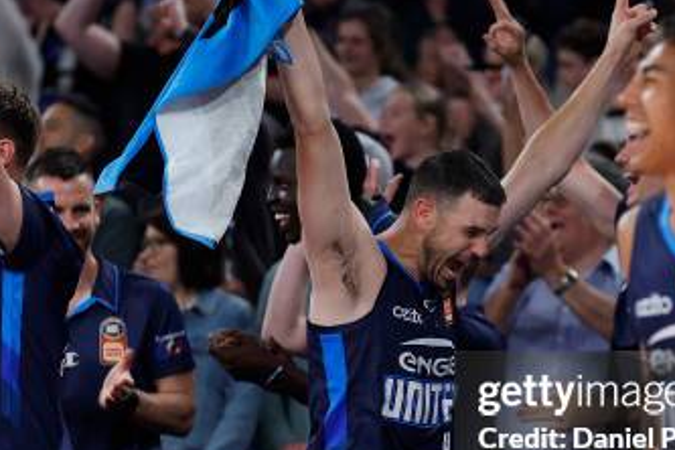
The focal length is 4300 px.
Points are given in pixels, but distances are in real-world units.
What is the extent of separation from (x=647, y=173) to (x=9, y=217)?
342 centimetres

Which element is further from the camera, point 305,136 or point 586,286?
point 586,286

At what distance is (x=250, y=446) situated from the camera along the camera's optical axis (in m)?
19.4

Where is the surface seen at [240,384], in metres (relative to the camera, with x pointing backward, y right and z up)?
(-18.84, -0.43, -0.70)

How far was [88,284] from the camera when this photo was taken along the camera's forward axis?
53.2 feet

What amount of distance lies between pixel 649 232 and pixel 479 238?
123 inches

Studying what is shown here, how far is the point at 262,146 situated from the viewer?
20.5 meters

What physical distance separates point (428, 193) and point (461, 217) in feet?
0.49

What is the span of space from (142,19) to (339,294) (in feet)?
40.9

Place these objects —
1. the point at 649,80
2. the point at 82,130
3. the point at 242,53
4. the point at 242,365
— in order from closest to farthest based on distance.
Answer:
1. the point at 649,80
2. the point at 242,53
3. the point at 242,365
4. the point at 82,130

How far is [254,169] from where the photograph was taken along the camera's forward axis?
66.5 feet

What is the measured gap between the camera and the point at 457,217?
44.1ft

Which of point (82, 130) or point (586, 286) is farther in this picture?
point (82, 130)

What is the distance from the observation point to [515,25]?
14637 mm

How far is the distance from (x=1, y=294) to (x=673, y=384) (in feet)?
12.9

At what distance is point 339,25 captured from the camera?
2257cm

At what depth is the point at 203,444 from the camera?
1911 cm

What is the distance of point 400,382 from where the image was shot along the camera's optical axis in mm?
13281

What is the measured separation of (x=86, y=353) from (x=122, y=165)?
3423 mm

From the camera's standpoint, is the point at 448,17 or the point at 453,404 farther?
the point at 448,17

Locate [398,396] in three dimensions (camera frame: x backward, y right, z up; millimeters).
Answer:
(-13273, 188, -528)

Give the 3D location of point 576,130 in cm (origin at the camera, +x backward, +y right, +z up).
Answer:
(-1423, 79, 31)

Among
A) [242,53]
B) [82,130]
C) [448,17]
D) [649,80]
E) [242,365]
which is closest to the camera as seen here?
[649,80]
